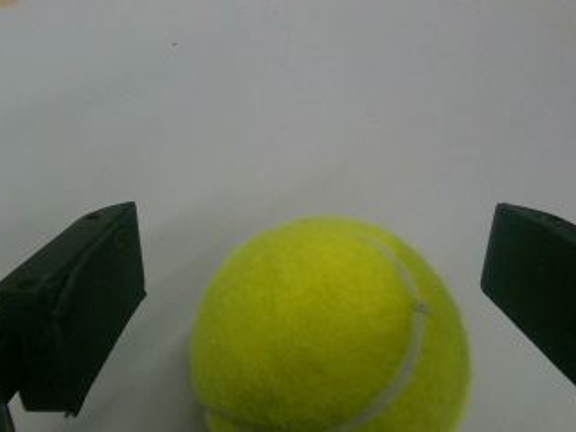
**Give the pixel coordinates of a ball.**
330,330

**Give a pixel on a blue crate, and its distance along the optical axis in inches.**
blue crate not found

